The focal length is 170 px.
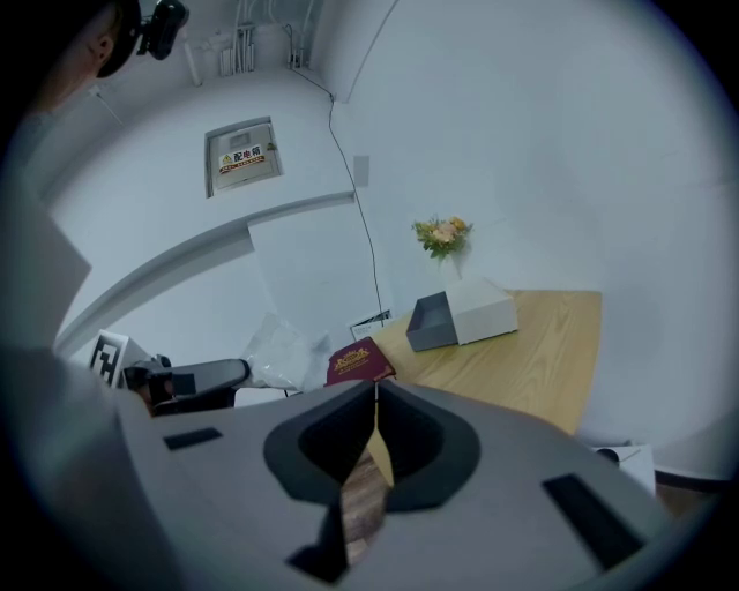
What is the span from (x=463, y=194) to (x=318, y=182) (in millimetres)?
805

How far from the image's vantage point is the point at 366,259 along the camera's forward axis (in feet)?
3.550

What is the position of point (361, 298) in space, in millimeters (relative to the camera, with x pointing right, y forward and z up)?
(-65, 1078, -25)

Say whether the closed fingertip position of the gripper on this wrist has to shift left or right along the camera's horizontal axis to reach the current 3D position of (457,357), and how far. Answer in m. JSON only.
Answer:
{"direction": "right", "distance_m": 0.187}

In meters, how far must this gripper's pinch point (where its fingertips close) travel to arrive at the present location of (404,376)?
0.284

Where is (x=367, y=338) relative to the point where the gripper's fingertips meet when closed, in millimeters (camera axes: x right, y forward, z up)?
(-7, 394, -77)

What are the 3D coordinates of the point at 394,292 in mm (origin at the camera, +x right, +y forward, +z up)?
(148, 1169, 12)

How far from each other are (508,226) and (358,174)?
0.884 metres

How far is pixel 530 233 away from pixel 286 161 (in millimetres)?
1221

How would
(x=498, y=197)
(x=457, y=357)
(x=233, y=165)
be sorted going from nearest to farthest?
(x=457, y=357) → (x=498, y=197) → (x=233, y=165)

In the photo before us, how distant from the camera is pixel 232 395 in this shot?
153 mm

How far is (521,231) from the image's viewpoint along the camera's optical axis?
0.398 m

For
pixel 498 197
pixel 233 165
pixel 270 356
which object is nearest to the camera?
pixel 270 356

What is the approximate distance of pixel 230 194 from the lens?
71.4cm

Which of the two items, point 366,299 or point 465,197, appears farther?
point 366,299

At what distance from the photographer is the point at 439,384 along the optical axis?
11.39 inches

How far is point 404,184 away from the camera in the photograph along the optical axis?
73.6 centimetres

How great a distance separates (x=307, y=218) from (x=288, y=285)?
15.86 inches

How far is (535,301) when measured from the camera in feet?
1.209

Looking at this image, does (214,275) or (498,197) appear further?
(214,275)

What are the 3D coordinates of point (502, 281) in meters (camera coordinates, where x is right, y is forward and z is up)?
(0.442, 0.511, 0.045)

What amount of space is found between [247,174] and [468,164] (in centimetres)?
114.3

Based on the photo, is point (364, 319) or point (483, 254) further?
point (364, 319)

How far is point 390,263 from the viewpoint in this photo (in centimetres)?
108.4

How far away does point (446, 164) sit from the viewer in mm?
517

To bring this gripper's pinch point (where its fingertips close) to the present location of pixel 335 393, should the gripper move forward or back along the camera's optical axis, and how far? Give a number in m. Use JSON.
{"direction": "back", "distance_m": 0.022}

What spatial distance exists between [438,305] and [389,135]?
2.714ft
